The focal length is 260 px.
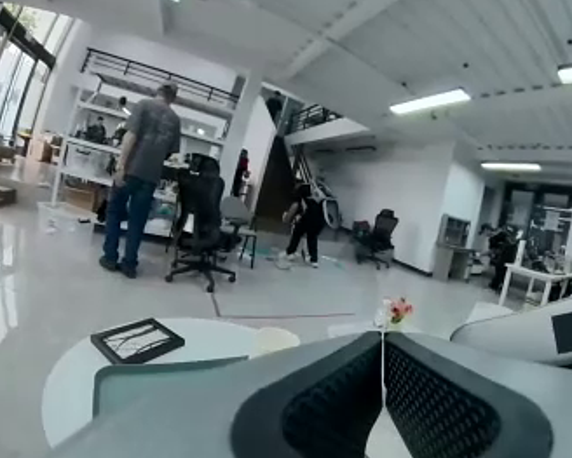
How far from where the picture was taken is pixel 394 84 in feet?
10.24

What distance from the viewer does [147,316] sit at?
1806mm

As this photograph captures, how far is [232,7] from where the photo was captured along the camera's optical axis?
8.562 ft

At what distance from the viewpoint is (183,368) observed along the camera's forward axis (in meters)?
0.47

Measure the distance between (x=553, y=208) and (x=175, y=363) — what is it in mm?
6025

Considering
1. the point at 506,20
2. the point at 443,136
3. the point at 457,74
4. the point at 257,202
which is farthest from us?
the point at 257,202

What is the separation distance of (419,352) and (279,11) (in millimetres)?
3184

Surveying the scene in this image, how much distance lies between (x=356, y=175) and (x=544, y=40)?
4735 mm

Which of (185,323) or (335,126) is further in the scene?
(335,126)

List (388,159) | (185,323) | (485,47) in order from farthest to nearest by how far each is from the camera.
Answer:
1. (388,159)
2. (485,47)
3. (185,323)

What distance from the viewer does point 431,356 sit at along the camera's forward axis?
75 mm

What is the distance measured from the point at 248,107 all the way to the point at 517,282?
17.340 ft

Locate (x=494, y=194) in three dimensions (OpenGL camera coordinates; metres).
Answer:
(4.229, 0.683, -4.247)

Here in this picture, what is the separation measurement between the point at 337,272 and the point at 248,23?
11.790ft

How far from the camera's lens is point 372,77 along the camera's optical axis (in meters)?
3.18

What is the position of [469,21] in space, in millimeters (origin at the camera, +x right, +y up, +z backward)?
(1465, 1861, -1505)

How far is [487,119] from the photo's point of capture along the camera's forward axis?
2.96 metres

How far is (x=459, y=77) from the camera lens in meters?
2.35

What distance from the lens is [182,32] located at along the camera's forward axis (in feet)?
10.88

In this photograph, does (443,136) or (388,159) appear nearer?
(443,136)

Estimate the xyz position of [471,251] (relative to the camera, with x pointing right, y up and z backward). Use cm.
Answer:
(353.1, -52.2, -424.9)

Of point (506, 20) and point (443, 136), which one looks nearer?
point (506, 20)

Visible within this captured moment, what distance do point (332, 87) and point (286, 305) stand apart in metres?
3.43
